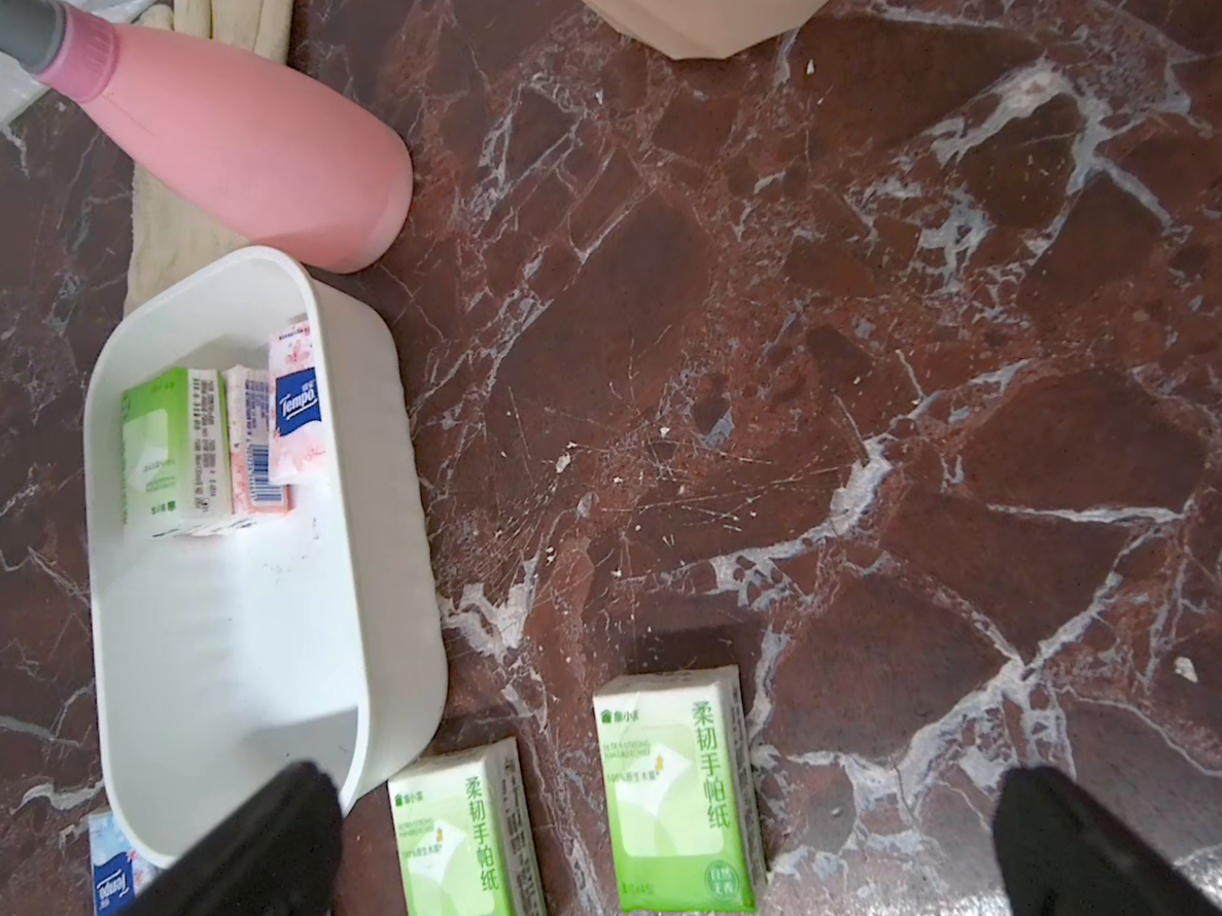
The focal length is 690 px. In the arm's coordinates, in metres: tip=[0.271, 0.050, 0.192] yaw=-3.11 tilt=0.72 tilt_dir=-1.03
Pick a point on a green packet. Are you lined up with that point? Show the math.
Green packet: pixel (671, 718)
Where the gripper would land if lowered straight down: (864, 611)
Offset right in the image: about -0.067 m
Offset up in the image: about -0.038 m
Image right, in the arm's axes = (cos(yaw), sin(yaw)) = (cos(-3.11), sin(-3.11)) = (-1.000, -0.032)
Image up, in the arm's axes = (-sin(yaw), cos(yaw)) = (0.032, -1.000)
Move = offset right * image right + offset up * image up = -0.067 * (-1.000, -0.032) + (-0.038) * (0.032, -1.000) = (0.066, 0.040) m
New position = tip + move = (0.271, 0.050) + (0.066, 0.040) = (0.337, 0.090) m
Distance to move = sqrt(0.066^2 + 0.040^2) = 0.077 m
Lined up (within 0.02 m)? 0.077 >= 0.02, so no
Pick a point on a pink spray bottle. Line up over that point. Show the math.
Pink spray bottle: pixel (252, 140)
Where the gripper would land if lowered straight down: (864, 611)
Offset right in the image: about -0.243 m
Offset up in the image: about 0.184 m
Image right, in the arm's axes = (cos(yaw), sin(yaw)) = (cos(-3.11), sin(-3.11)) = (-1.000, -0.032)
Image up, in the arm's axes = (-sin(yaw), cos(yaw)) = (0.032, -1.000)
Move = offset right * image right + offset up * image up = -0.243 * (-1.000, -0.032) + 0.184 * (0.032, -1.000) = (0.249, -0.176) m
New position = tip + move = (0.271, 0.050) + (0.249, -0.176) = (0.520, -0.126) m
Distance to move = sqrt(0.249^2 + (-0.176)^2) = 0.305 m
Already lined up (within 0.02 m)? 0.305 >= 0.02, so no
